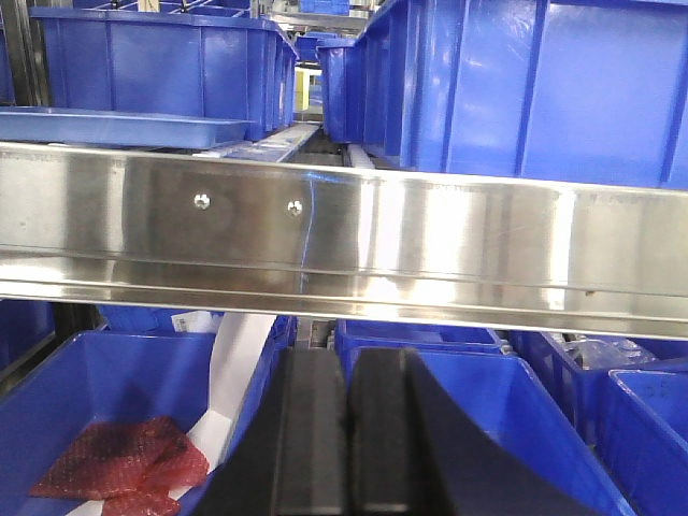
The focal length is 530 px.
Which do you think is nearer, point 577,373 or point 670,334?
point 670,334

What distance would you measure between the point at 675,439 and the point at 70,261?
30.54 inches

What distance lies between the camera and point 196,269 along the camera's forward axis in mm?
341

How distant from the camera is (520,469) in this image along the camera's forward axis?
0.072 metres

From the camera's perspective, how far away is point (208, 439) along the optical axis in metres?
0.852

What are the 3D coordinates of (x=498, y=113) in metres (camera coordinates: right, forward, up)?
(0.123, 0.420, 0.100)

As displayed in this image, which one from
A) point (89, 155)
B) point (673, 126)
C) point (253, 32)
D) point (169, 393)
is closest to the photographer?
point (89, 155)

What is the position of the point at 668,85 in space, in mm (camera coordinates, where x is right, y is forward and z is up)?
(249, 408, 118)

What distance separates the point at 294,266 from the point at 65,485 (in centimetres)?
70.7

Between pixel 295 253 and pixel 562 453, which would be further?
pixel 562 453

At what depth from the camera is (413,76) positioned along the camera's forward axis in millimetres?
425

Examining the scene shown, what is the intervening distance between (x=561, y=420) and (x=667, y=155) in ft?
1.657

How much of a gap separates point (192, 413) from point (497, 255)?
0.815 metres

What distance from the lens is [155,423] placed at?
968mm

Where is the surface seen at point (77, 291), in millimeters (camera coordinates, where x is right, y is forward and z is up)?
(-176, 359, -35)

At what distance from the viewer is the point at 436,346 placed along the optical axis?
40.72 inches

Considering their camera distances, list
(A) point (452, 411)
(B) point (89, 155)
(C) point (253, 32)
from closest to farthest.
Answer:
(A) point (452, 411) < (B) point (89, 155) < (C) point (253, 32)

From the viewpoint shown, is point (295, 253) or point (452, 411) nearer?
point (452, 411)

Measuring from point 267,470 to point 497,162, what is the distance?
0.392m

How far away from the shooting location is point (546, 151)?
42.5 cm

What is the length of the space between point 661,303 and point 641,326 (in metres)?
0.020

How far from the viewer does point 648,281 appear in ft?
1.146

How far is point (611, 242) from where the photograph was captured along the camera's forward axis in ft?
1.125
